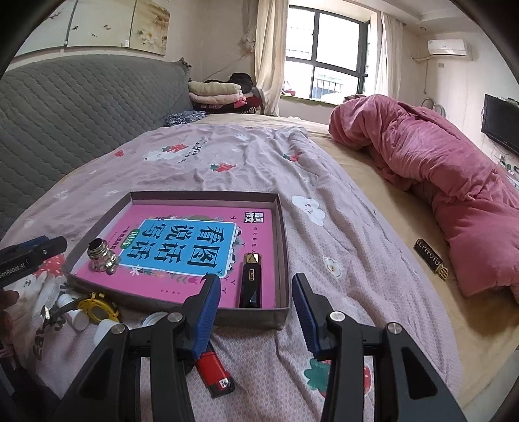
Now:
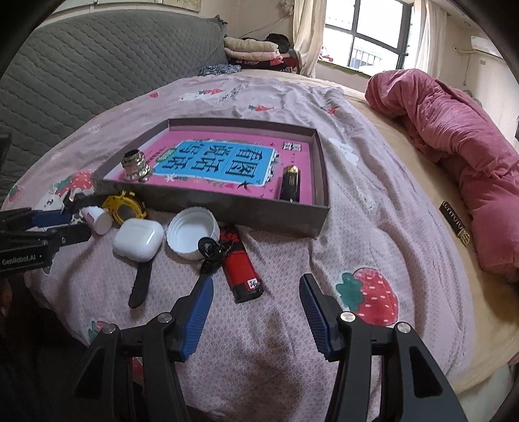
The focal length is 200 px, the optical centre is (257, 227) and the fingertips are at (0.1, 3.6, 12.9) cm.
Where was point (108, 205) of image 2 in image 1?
[82, 307]
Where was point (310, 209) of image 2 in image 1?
[271, 311]
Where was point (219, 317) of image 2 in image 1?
[200, 413]
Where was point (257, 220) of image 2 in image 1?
[221, 321]
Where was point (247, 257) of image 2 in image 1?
[216, 358]
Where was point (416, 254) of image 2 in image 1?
[389, 315]
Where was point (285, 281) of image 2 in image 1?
[255, 374]
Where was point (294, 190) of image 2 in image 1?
[254, 287]
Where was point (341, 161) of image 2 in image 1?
[305, 228]
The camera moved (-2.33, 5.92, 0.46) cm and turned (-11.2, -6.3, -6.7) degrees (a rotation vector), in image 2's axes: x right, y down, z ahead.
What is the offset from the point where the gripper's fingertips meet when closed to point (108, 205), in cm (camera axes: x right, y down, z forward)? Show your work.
Match in image 1: (82, 307)
Lens distortion: too large to triangulate
Depth ≈ 17.3 cm
Right of the camera ≈ -16.4 cm
Down from the camera ≈ -2.4 cm
Offset = (right, down, depth) − fingertips = (-16.4, -2.4, 17.3) − (0.1, 3.6, 12.9) = (-16.5, -6.0, 4.4) cm
Would the fingertips close on that exact spot? no
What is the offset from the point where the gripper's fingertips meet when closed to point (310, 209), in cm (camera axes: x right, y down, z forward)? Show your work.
Match in image 1: (271, 311)
Lens distortion: too large to triangulate
Depth ≈ 17.0 cm
Right of the camera = (x − centre x) × depth / focal length = (310 − 257) × 17.0 / 200 = 4.5 cm
Down from the camera = (y − centre y) × depth / focal length = (209 − 227) × 17.0 / 200 = -1.5 cm
Offset = (right, down, depth) − fingertips = (4.5, -1.5, 17.0) − (0.1, 3.6, 12.9) = (4.4, -5.1, 4.1) cm
Would the fingertips close on that exact spot? no
